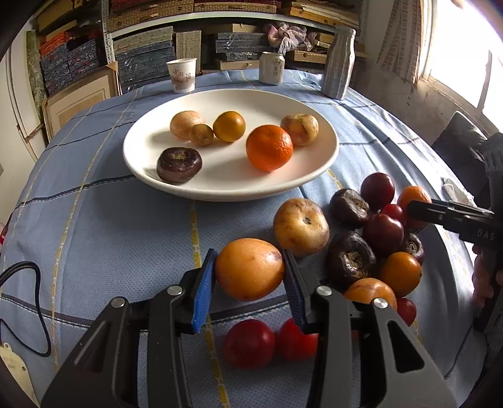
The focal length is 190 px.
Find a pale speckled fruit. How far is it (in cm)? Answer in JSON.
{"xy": [301, 227], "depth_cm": 12.8}
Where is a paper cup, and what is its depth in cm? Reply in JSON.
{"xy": [181, 75], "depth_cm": 34.6}
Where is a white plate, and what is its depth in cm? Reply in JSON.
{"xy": [314, 176], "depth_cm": 14.7}
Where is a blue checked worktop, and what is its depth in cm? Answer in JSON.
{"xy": [104, 220], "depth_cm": 15.5}
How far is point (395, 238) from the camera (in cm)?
12.2
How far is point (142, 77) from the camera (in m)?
0.898
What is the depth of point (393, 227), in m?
0.124
